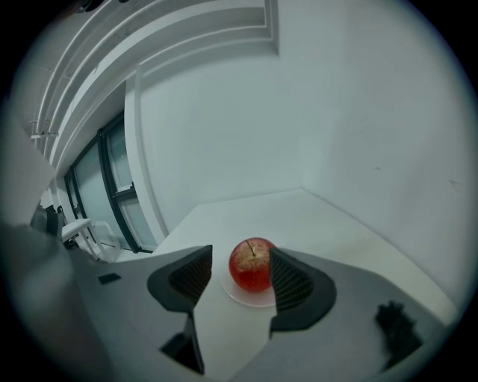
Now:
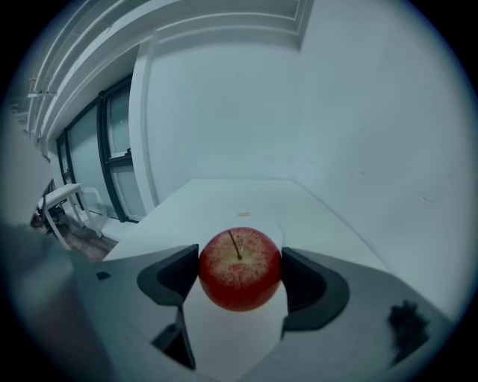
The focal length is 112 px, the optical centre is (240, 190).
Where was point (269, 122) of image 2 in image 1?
[265, 134]
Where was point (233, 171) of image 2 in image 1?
[237, 190]
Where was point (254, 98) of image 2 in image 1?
[245, 113]
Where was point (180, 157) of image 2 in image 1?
[182, 183]
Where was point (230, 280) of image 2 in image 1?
on the gripper
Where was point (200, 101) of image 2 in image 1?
[193, 125]
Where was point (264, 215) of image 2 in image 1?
[277, 236]
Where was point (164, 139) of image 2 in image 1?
[164, 168]
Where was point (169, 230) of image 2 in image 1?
hidden
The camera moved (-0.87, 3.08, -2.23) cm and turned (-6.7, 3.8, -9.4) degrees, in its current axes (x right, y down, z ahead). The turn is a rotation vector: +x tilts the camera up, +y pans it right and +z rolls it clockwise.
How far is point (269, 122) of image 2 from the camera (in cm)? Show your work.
Same point in image 1: (265, 134)
Lens distortion: too large to triangulate
Depth ≈ 51.9 cm
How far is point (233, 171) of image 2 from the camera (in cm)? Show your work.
Same point in image 1: (237, 190)
Lens distortion: small
With the camera's turn undone = (237, 190) rotated by (6.7, -3.8, 9.4) degrees = (231, 176)
Shift in y = 176 − 171 = 5 px, too small to triangulate
Depth ≈ 62.7 cm
